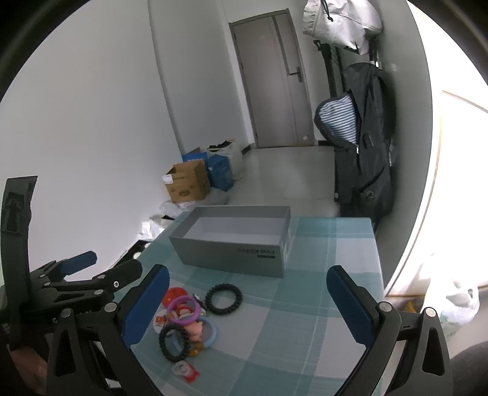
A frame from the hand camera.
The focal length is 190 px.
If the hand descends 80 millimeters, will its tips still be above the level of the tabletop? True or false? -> true
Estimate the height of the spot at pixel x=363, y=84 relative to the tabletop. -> 260 millimeters
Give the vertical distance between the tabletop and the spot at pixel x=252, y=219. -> 34 millimeters
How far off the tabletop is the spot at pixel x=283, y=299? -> 0 millimeters
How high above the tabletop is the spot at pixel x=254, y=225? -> 22 millimeters
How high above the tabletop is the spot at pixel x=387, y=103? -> 214 millimeters
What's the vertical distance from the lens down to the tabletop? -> 214 millimeters
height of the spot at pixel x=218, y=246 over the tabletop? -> 54 millimeters
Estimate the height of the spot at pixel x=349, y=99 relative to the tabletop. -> 218 millimeters
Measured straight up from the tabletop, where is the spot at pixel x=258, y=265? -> 23 millimeters
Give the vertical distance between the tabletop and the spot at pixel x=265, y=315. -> 0 millimeters
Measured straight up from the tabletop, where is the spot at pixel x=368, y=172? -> 35 millimeters
